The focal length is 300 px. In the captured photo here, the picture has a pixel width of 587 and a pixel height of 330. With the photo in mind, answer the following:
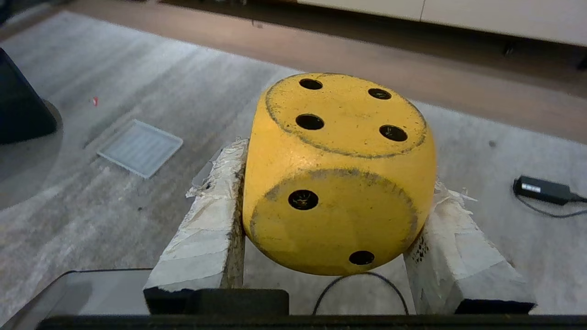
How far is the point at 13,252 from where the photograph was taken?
33.30 inches

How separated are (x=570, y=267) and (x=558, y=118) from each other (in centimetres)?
54.3

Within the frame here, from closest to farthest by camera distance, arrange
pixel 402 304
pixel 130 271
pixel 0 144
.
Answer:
pixel 130 271, pixel 402 304, pixel 0 144

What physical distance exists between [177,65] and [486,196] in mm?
1347

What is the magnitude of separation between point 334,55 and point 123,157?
956 millimetres

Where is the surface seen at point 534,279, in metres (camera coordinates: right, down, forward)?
(0.563, 0.264, 0.682)

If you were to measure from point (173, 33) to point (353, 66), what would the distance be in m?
1.020

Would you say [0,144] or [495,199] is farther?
[0,144]

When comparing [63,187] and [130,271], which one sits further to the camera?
[63,187]

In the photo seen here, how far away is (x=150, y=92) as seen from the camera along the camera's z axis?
4.160 ft

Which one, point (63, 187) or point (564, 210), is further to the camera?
point (63, 187)

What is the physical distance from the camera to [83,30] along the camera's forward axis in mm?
1718

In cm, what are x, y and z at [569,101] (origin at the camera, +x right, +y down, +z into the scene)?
(96.9, -23.3, 102.5)

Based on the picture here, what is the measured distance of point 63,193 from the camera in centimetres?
96.5

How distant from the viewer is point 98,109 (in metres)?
1.228

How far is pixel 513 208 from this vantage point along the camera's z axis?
79.0 cm

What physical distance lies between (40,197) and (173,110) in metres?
0.528

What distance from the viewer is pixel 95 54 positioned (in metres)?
1.532

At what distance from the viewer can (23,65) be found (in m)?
1.514

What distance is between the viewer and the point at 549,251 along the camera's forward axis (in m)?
0.720

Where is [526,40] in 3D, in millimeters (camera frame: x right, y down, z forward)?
(997, -546, 1249)

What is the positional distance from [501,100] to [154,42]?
162.7cm

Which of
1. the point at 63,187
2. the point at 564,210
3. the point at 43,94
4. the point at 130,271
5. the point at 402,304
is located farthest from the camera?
the point at 43,94
